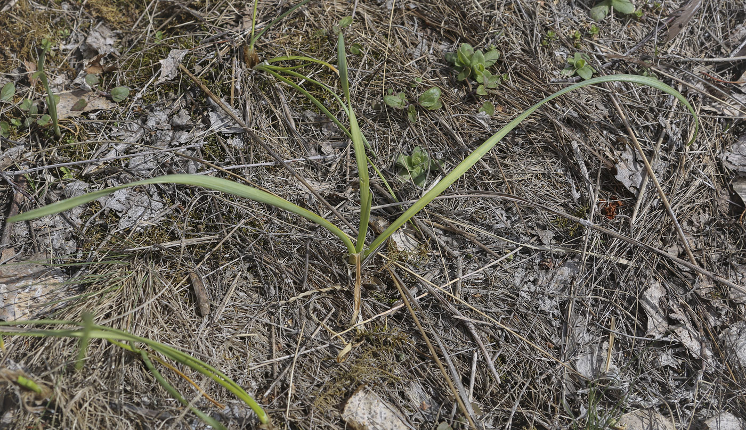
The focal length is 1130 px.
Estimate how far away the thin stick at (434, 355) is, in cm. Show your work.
Edge pixels: (389, 267), (474, 429)
Physical span ≈ 10.3 cm
Span in pixels = √((474 − 389)² + (429 − 267)²) = 183 px
Depth = focal length × physical span ÷ span in pixels = 1130 × 10.3 ÷ 183 = 63.6 cm
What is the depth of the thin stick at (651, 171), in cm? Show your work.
Edge pixels: (613, 96), (695, 264)
Physical span ≈ 11.4 cm
Span in pixels = √((695 − 613)² + (264 − 96)²) = 187 px
Depth = focal length × physical span ÷ span in pixels = 1130 × 11.4 ÷ 187 = 68.9 cm
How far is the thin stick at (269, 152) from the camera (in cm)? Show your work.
Edge pixels: (180, 64), (357, 232)
Physical span ≈ 14.5 cm
Span in pixels = √((357 − 180)² + (232 − 64)²) = 244 px
Depth = focal length × physical span ÷ span in pixels = 1130 × 14.5 ÷ 244 = 67.2 cm
